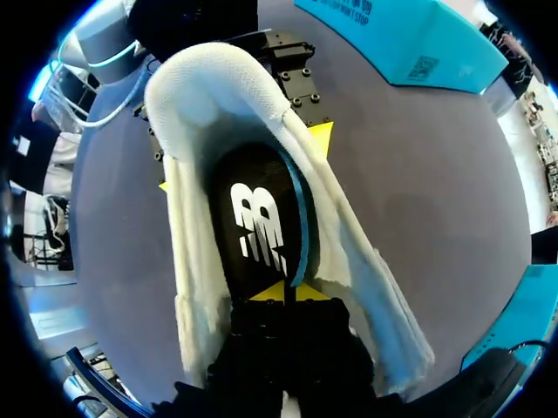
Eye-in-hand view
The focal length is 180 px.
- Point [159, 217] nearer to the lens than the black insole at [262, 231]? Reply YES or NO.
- NO.
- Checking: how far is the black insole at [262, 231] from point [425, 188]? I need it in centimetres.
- 16.1 cm.
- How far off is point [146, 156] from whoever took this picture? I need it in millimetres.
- 164 mm.
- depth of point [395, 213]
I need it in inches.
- 5.7 in.
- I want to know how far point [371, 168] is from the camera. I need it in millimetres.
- 151 mm.
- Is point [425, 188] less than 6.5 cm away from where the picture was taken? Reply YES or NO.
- NO.
